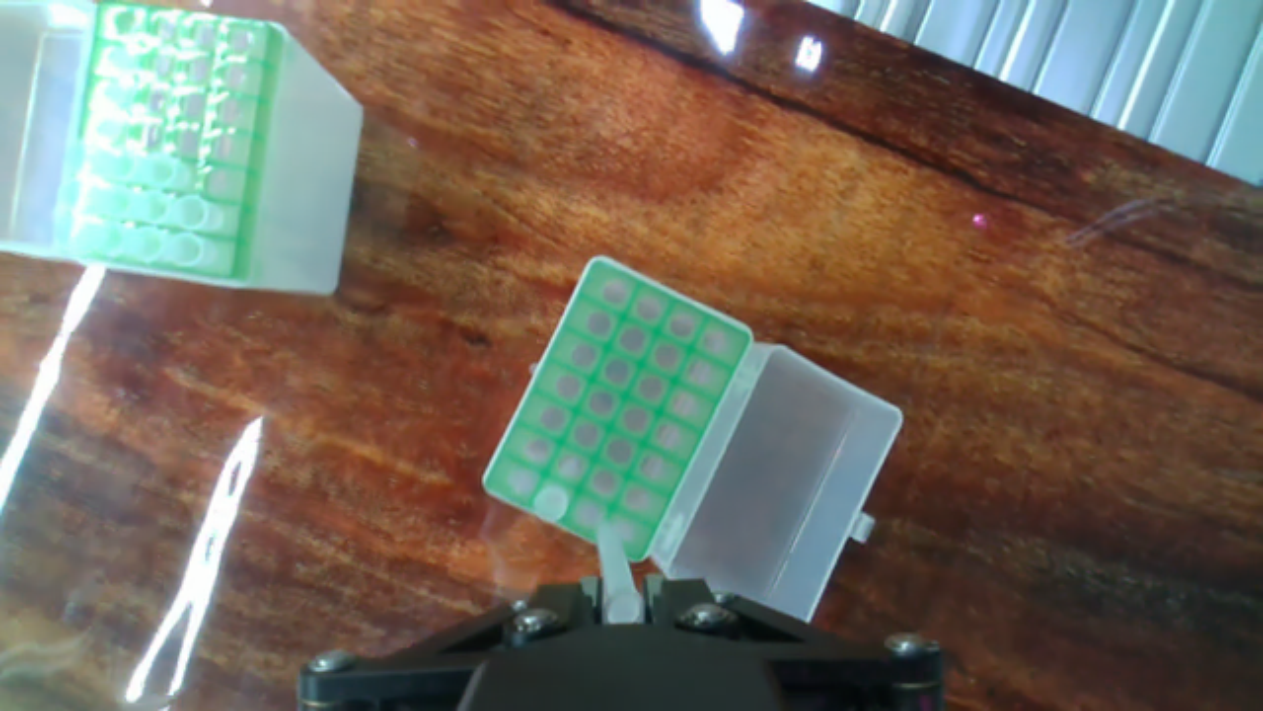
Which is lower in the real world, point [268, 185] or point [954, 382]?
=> Point [954, 382]
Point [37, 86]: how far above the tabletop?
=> 65 millimetres
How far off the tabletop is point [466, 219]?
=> 0 millimetres
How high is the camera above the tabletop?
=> 554 millimetres
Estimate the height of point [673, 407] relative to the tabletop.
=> 135 millimetres
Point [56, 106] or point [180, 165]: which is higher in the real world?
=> Point [180, 165]
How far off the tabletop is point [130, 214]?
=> 142 millimetres
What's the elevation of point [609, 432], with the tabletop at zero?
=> 135 millimetres
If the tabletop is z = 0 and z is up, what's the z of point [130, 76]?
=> 139 millimetres
